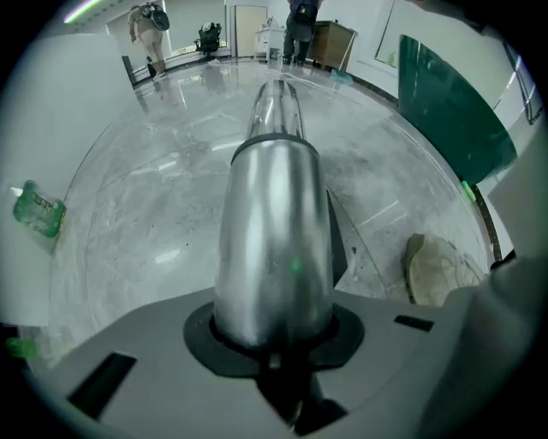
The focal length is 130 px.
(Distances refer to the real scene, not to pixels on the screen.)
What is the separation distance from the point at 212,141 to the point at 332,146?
0.739 feet

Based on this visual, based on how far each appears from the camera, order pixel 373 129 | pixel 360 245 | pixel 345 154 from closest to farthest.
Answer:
1. pixel 360 245
2. pixel 345 154
3. pixel 373 129

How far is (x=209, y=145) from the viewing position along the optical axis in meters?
0.19

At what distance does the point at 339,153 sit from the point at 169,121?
1.353 ft

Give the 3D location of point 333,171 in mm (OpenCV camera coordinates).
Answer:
(96, -73, 191)

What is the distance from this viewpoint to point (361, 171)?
0.20 meters

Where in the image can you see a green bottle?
(39,210)

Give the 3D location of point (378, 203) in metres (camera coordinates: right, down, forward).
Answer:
(0.168, -0.021, 0.174)

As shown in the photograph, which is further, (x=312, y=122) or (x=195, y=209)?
(x=312, y=122)

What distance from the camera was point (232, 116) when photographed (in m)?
0.24

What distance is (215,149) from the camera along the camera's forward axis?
19.0 cm

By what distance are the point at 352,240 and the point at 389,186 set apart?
0.16m

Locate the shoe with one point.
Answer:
(437, 267)

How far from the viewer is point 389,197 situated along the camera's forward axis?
18.3 centimetres

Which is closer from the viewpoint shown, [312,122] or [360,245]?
[360,245]

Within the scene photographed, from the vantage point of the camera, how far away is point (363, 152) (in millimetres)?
231

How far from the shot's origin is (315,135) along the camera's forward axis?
235 millimetres

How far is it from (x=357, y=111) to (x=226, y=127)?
49.5 cm

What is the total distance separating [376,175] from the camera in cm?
20.3

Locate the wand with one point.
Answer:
(274,231)
